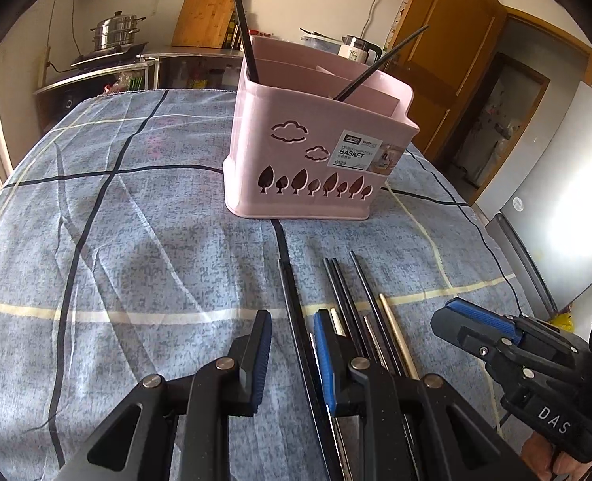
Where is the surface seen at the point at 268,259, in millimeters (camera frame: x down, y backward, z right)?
(14, -176, -20)

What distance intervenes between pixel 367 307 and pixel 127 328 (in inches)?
6.55

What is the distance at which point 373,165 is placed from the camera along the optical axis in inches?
7.75

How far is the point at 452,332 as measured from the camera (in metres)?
0.109

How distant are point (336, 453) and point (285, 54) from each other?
0.999ft

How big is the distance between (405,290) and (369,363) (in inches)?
5.42

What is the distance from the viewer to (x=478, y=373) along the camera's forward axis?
0.496ft

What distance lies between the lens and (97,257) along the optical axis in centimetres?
13.2

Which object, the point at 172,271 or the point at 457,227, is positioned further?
the point at 457,227

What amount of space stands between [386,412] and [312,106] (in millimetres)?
163

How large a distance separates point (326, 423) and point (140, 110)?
455 mm

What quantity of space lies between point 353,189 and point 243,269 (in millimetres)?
124

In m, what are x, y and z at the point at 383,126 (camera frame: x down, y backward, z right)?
(-0.089, -0.164, 0.067)

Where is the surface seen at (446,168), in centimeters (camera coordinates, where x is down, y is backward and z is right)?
(-104.0, -283.0, 210.2)

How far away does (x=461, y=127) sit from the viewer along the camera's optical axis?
2.336m

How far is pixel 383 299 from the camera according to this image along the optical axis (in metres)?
0.178

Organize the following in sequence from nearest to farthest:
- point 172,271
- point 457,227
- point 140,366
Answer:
point 140,366 → point 172,271 → point 457,227

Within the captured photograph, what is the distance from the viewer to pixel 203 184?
0.688 ft

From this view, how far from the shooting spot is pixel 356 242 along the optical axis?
21.5 centimetres

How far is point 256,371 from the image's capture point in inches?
2.95

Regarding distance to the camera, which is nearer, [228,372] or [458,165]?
[228,372]

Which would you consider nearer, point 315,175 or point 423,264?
point 315,175

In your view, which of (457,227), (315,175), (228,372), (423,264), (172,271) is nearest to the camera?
(228,372)
